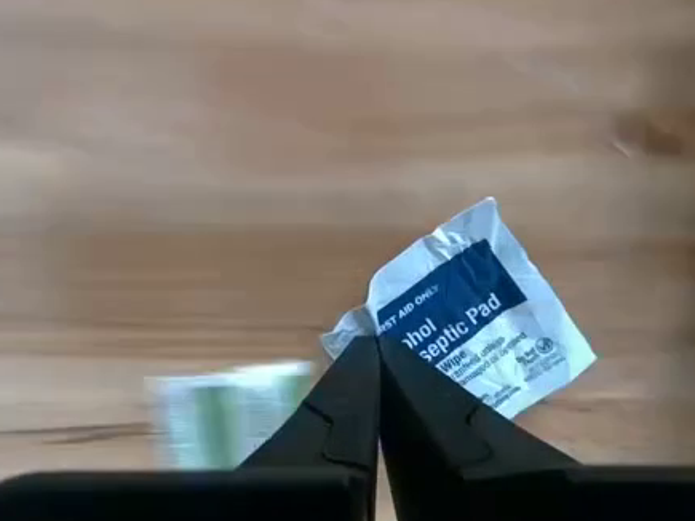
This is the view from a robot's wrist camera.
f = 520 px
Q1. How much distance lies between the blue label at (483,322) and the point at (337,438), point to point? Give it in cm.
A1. 7 cm

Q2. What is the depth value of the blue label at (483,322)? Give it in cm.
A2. 12 cm

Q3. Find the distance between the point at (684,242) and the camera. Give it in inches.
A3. 5 in

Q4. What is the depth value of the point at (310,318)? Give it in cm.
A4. 12 cm

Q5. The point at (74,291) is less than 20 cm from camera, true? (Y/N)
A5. Y

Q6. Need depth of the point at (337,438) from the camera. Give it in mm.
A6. 63 mm

